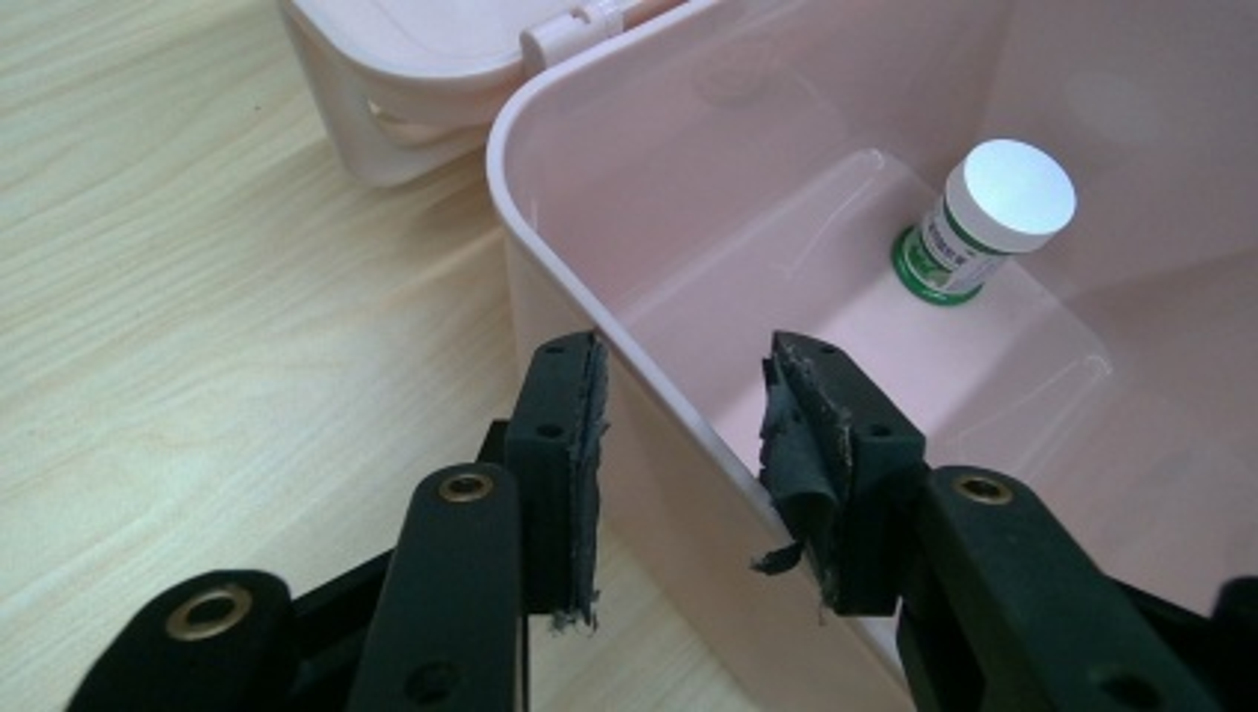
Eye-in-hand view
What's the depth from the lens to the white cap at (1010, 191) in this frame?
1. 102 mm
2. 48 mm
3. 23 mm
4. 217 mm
4. 217 mm

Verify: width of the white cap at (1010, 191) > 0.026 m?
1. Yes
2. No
1. Yes

